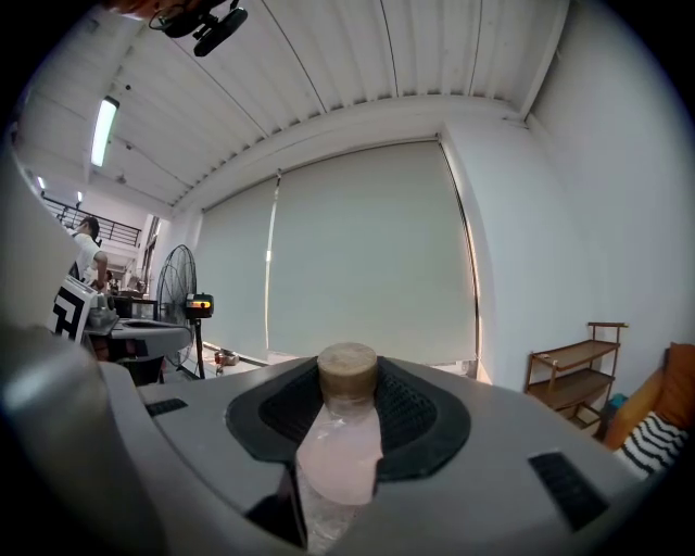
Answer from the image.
[request] Give me the range from the camera to pixel (x=374, y=273). Report lengths in m. Tell me briefly.
[reply] I'd say 1.23 metres.
[request] Measure how far pixel (x=441, y=194) and the tan cap at pixel (x=348, y=368) are from each other. Report lengths in m. Tell me briefly.
[reply] 1.49 metres
[request] Estimate depth: pixel (x=368, y=134). Report lengths in m. Tell me briefly.
[reply] The depth is 1.28 metres.
[request] Would you say the tan cap at pixel (x=348, y=368) is behind pixel (x=236, y=270), depth-wise, from the camera's view? Yes or no?
[reply] No
[request] what is distance of pixel (x=441, y=194) to the camera
Report lengths in m. Tell me briefly.
[reply] Somewhere near 1.16 metres.
[request] Estimate the real-world distance between pixel (x=351, y=317) and pixel (x=405, y=250). Report lengths in m. Tell me briefly.
[reply] 0.66 metres or so.
[request] Guess how far pixel (x=405, y=250) is from the lens. Report lengths in m. Tell me briefly.
[reply] Depth: 1.19 metres.
